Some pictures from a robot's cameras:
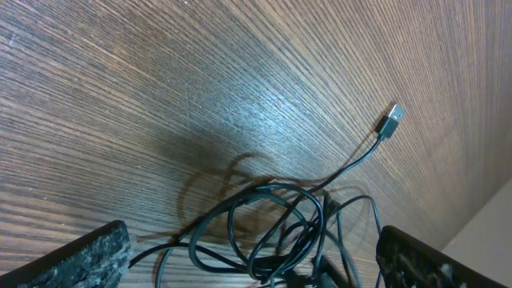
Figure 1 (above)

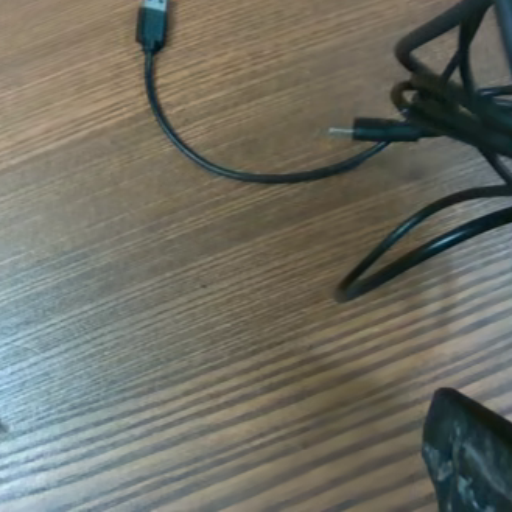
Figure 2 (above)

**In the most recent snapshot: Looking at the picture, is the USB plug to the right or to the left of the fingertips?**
Left.

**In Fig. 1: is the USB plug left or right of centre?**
Right.

